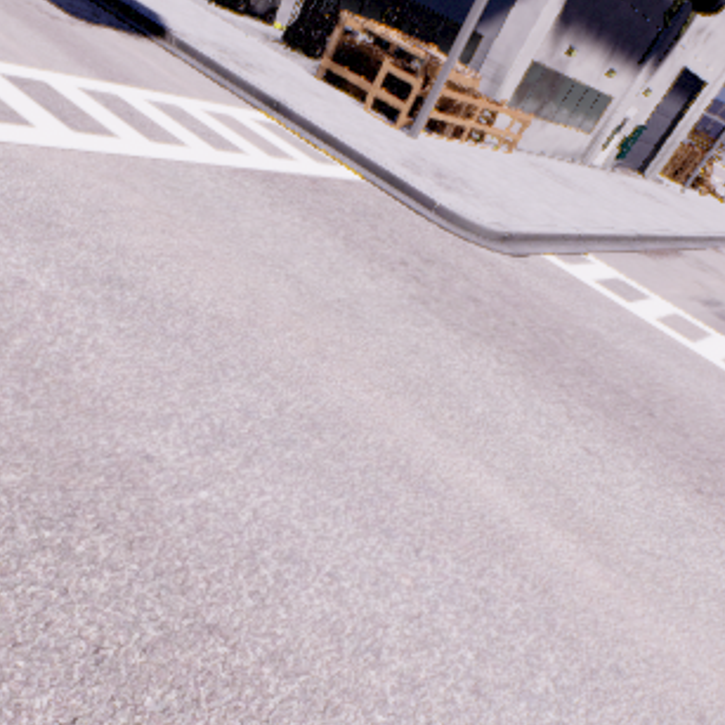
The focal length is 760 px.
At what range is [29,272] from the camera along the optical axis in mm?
6272

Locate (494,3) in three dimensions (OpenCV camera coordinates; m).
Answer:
(3.55, -10.45, 26.35)

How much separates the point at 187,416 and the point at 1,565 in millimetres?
2203

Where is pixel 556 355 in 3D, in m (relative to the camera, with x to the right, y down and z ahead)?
(2.53, 0.02, 11.30)

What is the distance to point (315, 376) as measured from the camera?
718 cm

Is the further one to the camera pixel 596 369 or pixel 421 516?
pixel 596 369

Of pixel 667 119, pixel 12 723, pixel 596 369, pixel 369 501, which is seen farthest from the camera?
pixel 667 119

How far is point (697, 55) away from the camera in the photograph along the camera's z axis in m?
39.5

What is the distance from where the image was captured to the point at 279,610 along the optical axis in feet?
14.0

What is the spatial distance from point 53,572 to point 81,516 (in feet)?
1.67

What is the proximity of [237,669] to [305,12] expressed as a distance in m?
25.5

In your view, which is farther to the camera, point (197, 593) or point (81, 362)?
point (81, 362)

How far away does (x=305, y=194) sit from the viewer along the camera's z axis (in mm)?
12538

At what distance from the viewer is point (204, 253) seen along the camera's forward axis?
8482 mm

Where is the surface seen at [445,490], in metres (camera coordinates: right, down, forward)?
(0.65, 1.10, 6.50)

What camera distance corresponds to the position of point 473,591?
542 cm

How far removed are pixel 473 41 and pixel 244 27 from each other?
7175 mm

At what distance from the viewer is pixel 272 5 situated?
94.7 feet

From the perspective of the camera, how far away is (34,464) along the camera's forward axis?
4.28 metres

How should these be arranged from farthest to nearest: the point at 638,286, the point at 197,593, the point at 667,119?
the point at 667,119
the point at 638,286
the point at 197,593

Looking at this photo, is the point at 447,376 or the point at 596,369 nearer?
the point at 447,376

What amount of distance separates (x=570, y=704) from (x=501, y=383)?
15.9 ft

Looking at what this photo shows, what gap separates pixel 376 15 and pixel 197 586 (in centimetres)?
2744
